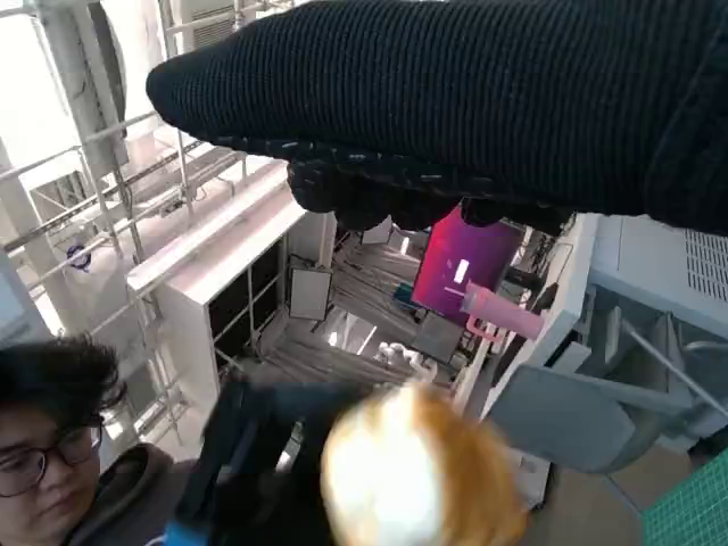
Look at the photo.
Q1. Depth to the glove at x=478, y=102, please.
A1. That's 6.3 centimeters.

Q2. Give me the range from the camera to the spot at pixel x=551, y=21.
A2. Roughly 5.9 centimeters.

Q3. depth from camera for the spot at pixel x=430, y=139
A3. Looks like 6.7 centimeters.

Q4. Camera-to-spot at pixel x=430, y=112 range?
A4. It's 6.6 centimeters away.

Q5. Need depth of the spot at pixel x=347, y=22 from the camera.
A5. Approximately 6.8 centimeters.

